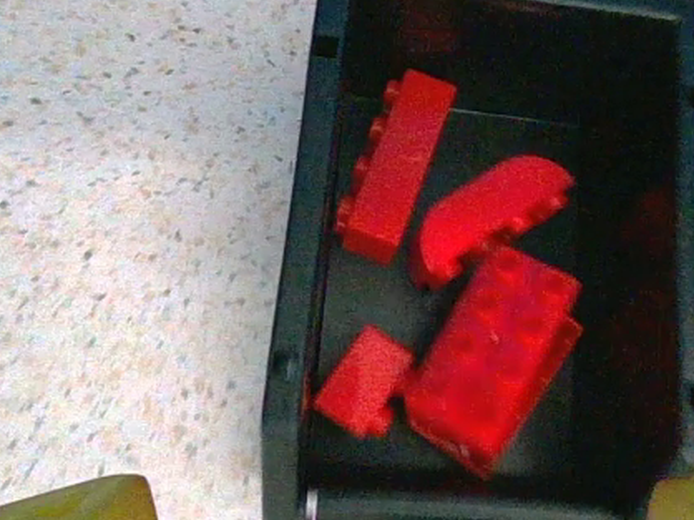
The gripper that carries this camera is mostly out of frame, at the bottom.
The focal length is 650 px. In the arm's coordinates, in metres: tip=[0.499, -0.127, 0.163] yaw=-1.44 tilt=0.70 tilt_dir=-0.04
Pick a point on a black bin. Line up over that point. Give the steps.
Black bin: at (294, 296)
Where the gripper would land: (342, 455)
Error right in the image ≈ -0.017 m
Error up in the image ≈ 0.045 m
Image right, in the arm's axes = (cos(yaw), sin(yaw)) = (cos(-1.44), sin(-1.44)) = (0.130, -0.991)
Image up, in the arm's axes = (-sin(yaw), cos(yaw)) = (0.991, 0.130)
Move = error right · image right + error up · image up = -0.017 · (0.130, -0.991) + 0.045 · (0.991, 0.130) = (0.042, 0.023) m
Goal = tip + move = (0.499, -0.127) + (0.042, 0.023) = (0.541, -0.104) m
Distance to move = √(0.042² + 0.023²) = 0.048 m
Lined up before moving (within 0.02 m)? 0.048 ≥ 0.02, so no
